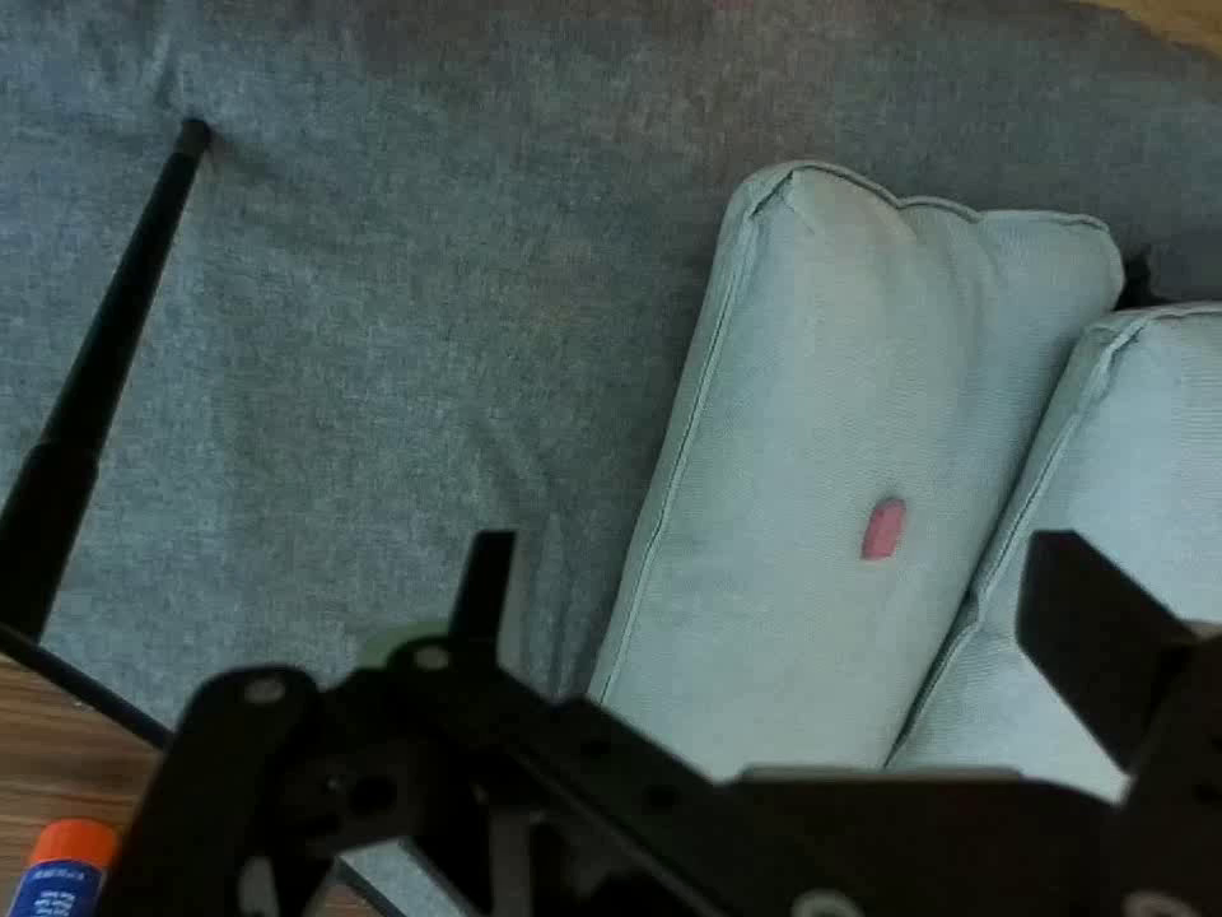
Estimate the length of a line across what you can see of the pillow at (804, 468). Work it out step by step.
Actual size ≈ 27.8 cm
Edge pixels: (668, 428), (993, 523)
Size in pixels = √((993 - 668)² + (523 - 428)²) = 339 px
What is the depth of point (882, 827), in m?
0.089
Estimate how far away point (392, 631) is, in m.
0.932
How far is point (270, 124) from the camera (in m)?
0.672
